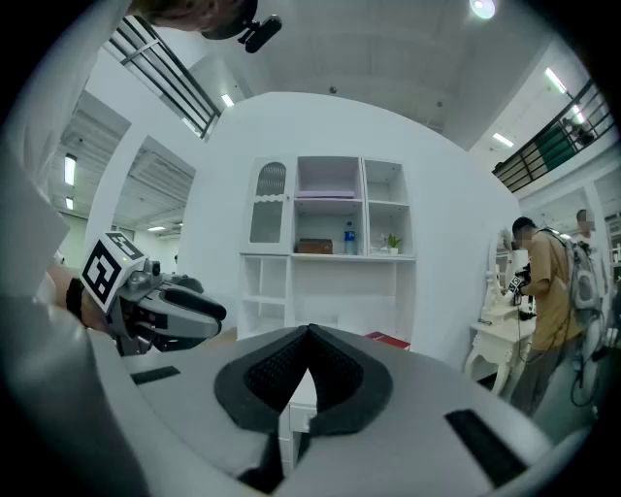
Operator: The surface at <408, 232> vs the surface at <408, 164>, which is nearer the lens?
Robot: The surface at <408, 232>
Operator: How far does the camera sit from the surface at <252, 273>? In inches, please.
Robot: 34.9 inches
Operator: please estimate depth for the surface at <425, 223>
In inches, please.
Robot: 36.6 inches
